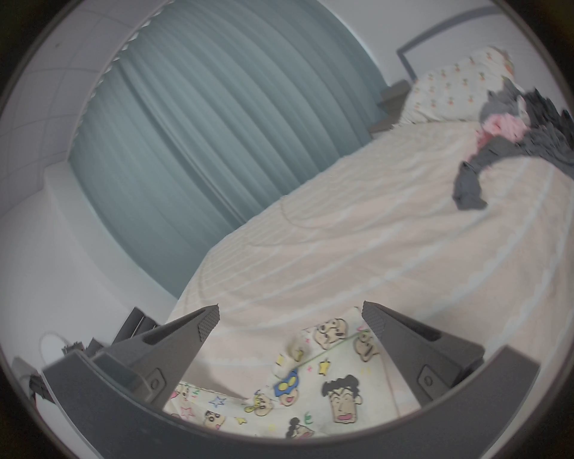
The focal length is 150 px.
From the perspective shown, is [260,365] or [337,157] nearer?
[260,365]

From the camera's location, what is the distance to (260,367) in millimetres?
199

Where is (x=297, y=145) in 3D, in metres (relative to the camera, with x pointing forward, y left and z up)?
(1.088, -0.081, 0.637)

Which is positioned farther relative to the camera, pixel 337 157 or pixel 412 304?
pixel 337 157

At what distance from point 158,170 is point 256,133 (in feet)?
3.142

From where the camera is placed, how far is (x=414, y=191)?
277 mm

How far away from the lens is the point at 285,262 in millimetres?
402

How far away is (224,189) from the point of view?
1.215 metres

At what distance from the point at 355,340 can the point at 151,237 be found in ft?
6.668

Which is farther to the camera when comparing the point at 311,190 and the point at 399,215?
the point at 311,190

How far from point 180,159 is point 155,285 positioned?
5.608ft

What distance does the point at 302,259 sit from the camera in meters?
0.362

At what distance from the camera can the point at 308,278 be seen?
303mm

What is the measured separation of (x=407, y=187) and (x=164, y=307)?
2.579 m

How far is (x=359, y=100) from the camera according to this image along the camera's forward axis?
96.6cm

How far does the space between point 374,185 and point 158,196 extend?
1.701 metres

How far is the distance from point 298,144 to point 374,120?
0.722 meters

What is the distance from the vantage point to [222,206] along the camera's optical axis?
1.277 metres

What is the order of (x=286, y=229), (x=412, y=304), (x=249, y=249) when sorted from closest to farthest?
(x=412, y=304)
(x=286, y=229)
(x=249, y=249)

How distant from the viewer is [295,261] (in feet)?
1.238

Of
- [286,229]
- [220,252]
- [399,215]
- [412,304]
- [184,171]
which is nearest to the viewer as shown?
[412,304]

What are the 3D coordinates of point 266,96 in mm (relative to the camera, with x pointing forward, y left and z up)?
(913, 148, 973)

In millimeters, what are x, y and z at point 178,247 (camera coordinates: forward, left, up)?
(1473, 1171, -190)
